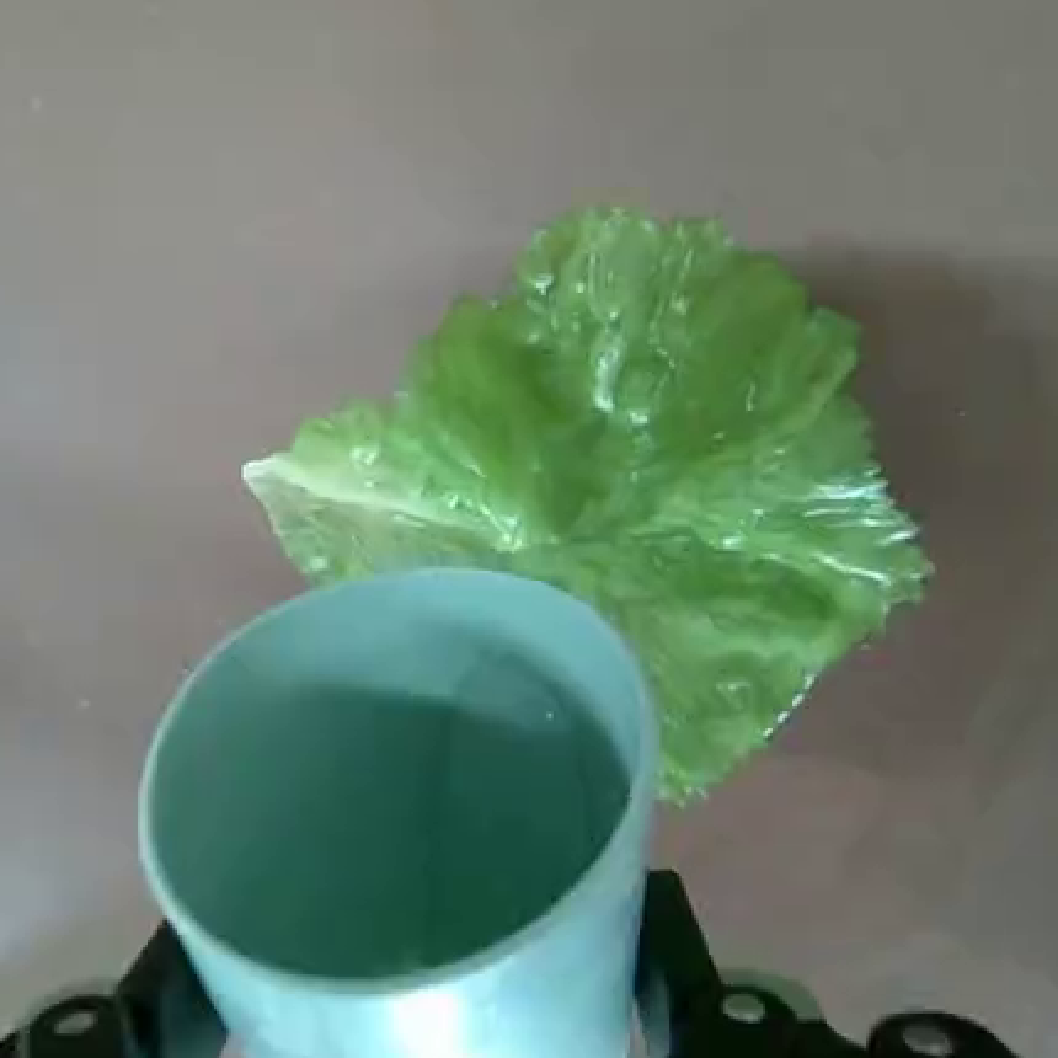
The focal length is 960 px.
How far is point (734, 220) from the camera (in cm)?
23.5
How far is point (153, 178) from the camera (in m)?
0.341
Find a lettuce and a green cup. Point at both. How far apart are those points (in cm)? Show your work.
Lettuce: pixel (665, 436), depth ≈ 19.7 cm
Green cup: pixel (421, 1056), depth ≈ 10.5 cm
Gap in the image plane ≈ 9.2 cm
Depth gap = 19.7 − 10.5 = 9.2 cm
Distance = √(gap in the image plane² + depth gap²) = √(9.2² + 9.2²) = 13.0 cm
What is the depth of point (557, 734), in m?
0.150
